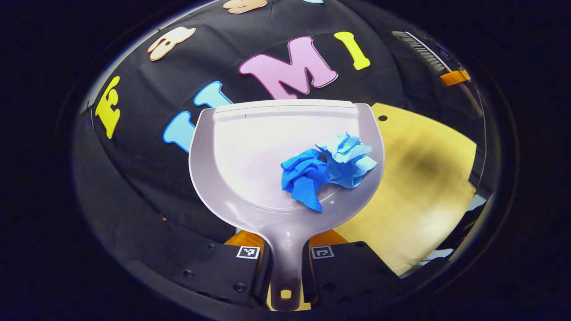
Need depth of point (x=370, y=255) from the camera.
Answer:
Approx. 5.4cm
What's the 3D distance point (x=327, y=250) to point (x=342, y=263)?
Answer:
Approx. 1.5cm
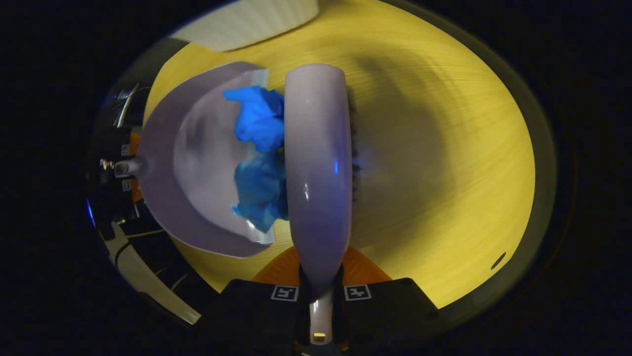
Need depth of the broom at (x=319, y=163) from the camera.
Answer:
Approx. 7.9cm
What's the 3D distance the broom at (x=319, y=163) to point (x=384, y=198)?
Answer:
Approx. 7.4cm
